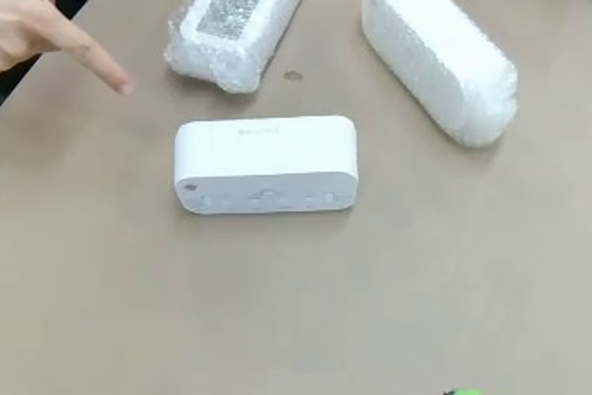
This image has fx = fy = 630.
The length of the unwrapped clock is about 129 mm.
